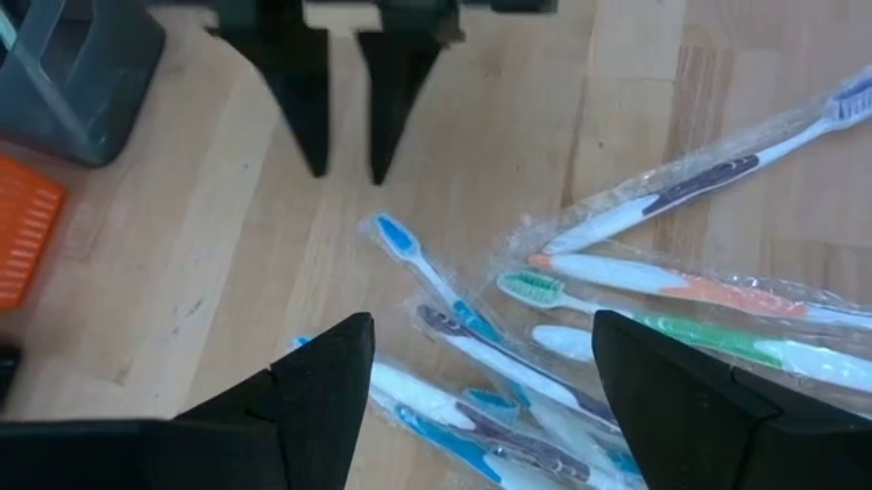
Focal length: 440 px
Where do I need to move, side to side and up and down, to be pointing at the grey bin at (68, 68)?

It needs 237 millimetres to the left and 68 millimetres up.

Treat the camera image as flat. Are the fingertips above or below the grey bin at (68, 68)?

The fingertips appear below the grey bin at (68, 68) in the camera image.

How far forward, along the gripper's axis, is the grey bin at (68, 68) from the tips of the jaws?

I'd say 190 millimetres.

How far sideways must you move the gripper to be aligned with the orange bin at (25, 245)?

Probably 288 millimetres to the left.

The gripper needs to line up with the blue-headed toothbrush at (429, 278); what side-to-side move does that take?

For the blue-headed toothbrush at (429, 278): 16 millimetres to the left.

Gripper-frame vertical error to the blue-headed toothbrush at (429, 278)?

The up/down move of the end effector in its own frame that lines it up with the blue-headed toothbrush at (429, 278) is 40 millimetres down.

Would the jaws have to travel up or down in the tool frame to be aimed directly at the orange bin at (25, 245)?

To aim directly at the orange bin at (25, 245), the end effector must shift, in its own frame, down.

